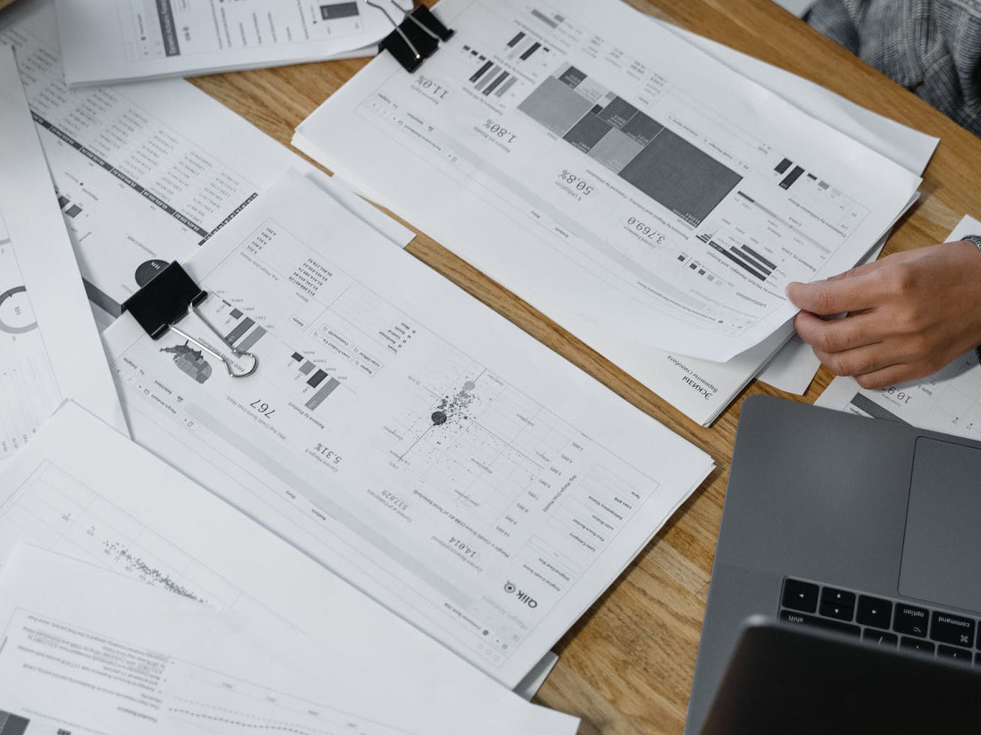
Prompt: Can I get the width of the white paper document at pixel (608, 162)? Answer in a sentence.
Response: From the image, the width of the white paper document at pixel (608, 162) is estimated at 18cm.

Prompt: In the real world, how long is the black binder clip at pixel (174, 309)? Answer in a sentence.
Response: Based on the photo, the length of the black binder clip at pixel (174, 309) is estimated at 7cm.

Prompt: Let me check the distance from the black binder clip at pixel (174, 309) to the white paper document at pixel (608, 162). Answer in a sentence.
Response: As the crow flies, the black binder clip at pixel (174, 309) to the white paper document at pixel (608, 162) is 26cm.

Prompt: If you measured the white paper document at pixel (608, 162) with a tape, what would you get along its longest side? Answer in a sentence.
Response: The physical length of the white paper document at pixel (608, 162) comes to roughly 31cm.

